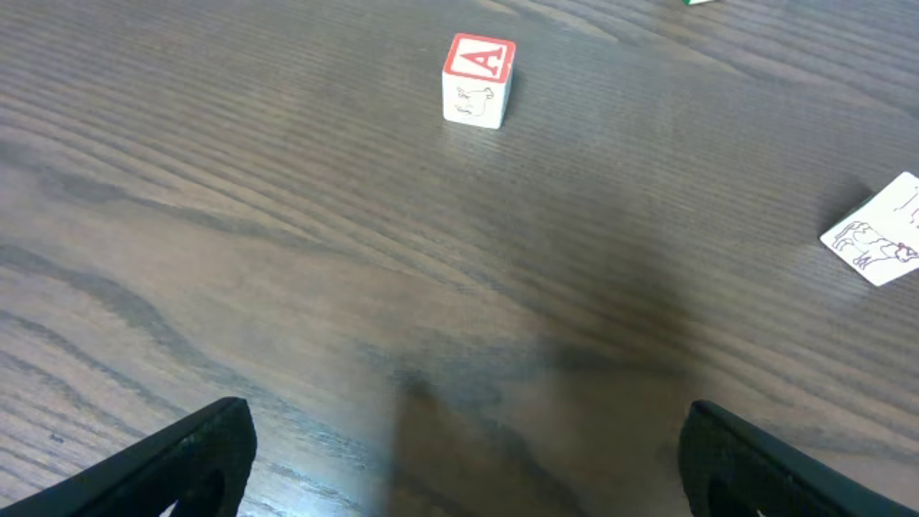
[request] How far forward, along the gripper's axis, is the red-outlined block from the tips of the jaws?
[reply] Something like 7 inches.
